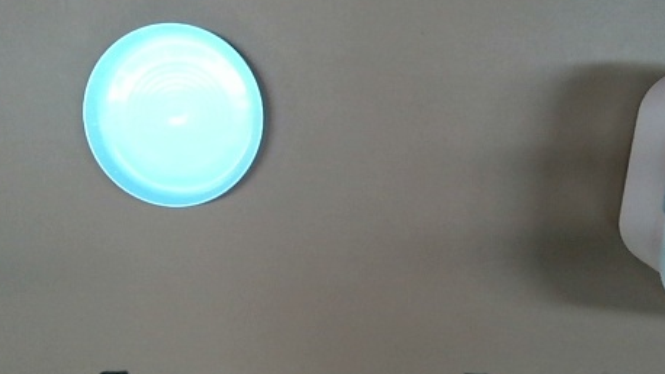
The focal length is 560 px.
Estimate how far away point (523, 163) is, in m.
0.579
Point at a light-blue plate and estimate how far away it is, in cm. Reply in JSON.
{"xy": [173, 99], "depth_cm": 57.5}
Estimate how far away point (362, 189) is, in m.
0.589
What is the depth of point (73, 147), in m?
0.594
